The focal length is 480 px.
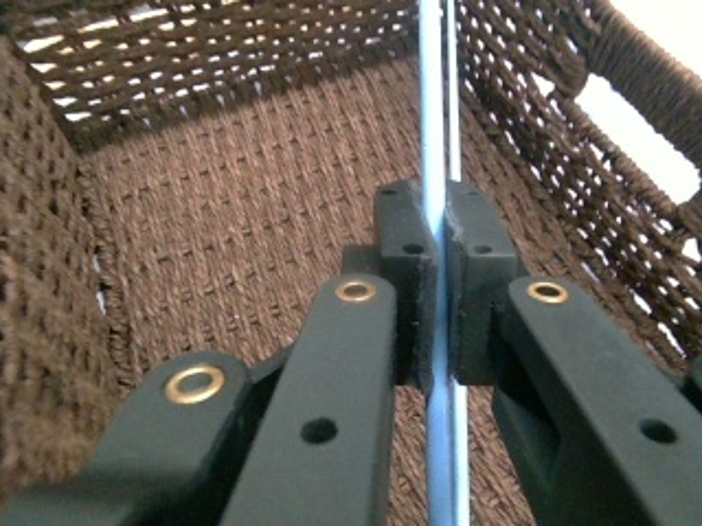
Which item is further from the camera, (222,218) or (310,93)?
(310,93)

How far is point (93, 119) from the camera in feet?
0.958

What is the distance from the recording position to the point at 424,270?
85 mm

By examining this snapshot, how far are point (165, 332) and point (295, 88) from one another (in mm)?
181

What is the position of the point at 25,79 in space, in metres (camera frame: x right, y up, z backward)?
(-0.158, 0.089, -0.246)

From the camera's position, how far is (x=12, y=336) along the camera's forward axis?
134 mm

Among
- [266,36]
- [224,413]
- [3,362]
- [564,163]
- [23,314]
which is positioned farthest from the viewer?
[266,36]

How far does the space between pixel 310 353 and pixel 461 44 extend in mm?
302

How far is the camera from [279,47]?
31.6 cm

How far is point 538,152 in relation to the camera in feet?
0.894

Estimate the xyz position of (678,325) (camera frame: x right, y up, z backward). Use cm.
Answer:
(16.3, -3.1, -22.1)

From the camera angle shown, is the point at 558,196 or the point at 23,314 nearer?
the point at 23,314

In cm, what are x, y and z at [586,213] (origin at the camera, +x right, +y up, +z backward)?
(13.1, 2.7, -25.4)

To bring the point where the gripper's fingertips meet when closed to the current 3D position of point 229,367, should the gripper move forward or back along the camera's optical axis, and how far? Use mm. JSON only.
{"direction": "back", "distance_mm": 39}

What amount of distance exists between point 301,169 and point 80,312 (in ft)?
0.465

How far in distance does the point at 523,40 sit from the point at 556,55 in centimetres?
2.7

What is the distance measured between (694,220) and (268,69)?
0.884ft

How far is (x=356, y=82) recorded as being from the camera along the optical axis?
12.98 inches

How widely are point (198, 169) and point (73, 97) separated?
7.6 cm

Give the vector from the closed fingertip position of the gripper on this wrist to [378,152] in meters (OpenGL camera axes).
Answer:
(0.004, 0.065, -0.192)

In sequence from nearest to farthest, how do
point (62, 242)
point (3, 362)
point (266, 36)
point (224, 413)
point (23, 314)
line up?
point (224, 413)
point (3, 362)
point (23, 314)
point (62, 242)
point (266, 36)

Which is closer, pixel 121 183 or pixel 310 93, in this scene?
pixel 121 183

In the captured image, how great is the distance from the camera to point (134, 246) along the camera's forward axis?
262mm

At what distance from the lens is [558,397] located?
6.0 cm

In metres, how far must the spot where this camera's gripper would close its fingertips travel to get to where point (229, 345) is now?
0.154

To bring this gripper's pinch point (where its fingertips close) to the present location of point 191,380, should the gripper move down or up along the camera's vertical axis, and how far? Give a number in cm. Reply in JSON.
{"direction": "down", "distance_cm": 2.1}

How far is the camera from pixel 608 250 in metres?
0.248
